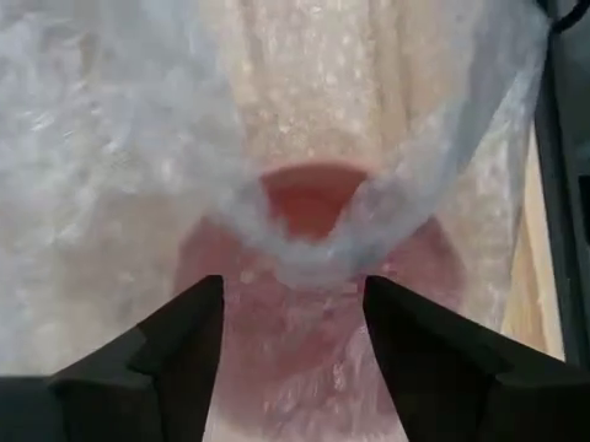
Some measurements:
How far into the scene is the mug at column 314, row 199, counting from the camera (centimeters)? Looks like 15.6 centimeters.
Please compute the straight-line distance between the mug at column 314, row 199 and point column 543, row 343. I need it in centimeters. Roughly 18.4 centimeters in a straight line.
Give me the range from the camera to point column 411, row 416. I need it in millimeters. I'd say 83 millimeters.
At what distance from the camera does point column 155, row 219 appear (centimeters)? Point column 155, row 219 sits about 21.9 centimeters away.
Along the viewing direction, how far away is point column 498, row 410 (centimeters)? It's about 5.9 centimeters away.
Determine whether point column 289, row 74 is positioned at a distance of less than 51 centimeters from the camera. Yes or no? Yes
